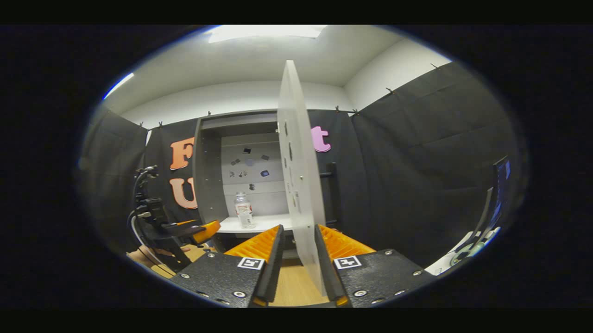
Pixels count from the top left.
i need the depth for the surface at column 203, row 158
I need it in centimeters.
56.7 centimetres

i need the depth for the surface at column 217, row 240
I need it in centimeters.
57.7 centimetres

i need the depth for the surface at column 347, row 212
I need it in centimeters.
114.6 centimetres

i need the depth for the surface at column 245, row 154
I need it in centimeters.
86.3 centimetres

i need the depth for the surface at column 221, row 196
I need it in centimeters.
76.0 centimetres

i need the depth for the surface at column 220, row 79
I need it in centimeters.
158.0 centimetres

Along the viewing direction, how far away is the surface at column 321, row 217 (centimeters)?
17.6 centimetres

